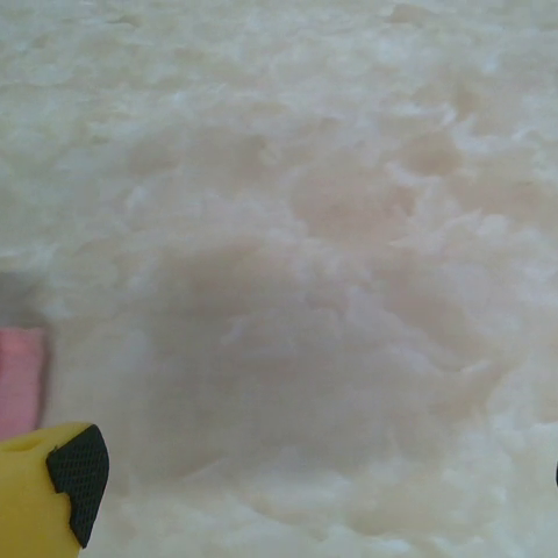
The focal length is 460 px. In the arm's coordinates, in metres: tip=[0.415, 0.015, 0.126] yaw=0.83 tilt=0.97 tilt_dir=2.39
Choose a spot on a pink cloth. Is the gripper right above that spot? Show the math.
Pink cloth: at (2, 359)
Where the gripper would land: (325, 494)
Offset right in the image: about -0.142 m
Offset up in the image: about 0.050 m
Image right, in the arm's axes = (cos(yaw), sin(yaw)) = (cos(0.83), sin(0.83)) = (0.675, 0.738)
Image up, in the arm's axes = (-sin(yaw), cos(yaw)) = (-0.738, 0.675)
Move = offset right * image right + offset up * image up = -0.142 * (0.675, 0.738) + 0.050 * (-0.738, 0.675) = (-0.133, -0.071) m
Goal = tip + move = (0.415, 0.015) + (-0.133, -0.071) = (0.282, -0.056) m
Length of the move = sqrt((-0.133)^2 + (-0.071)^2) = 0.151 m
Lined up (within 0.02 m)? 0.151 >= 0.02, so no
